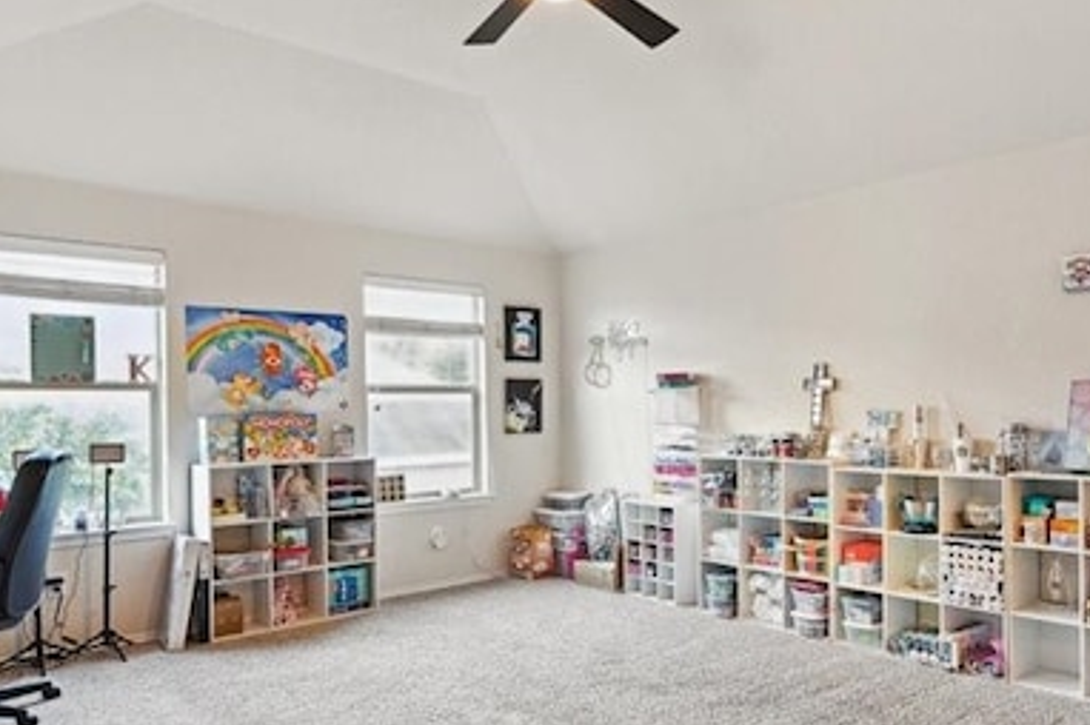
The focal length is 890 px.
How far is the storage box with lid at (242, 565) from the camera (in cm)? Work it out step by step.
Edge pixels: (214, 566), (270, 563)
Real size ≈ 34.0 cm
Size in pixels = √((270 - 214)² + (566 - 563)²) = 56 px
Distance from the camera = focal length × real size / size in pixels = 890 × 34.0 / 56 = 540.4 cm
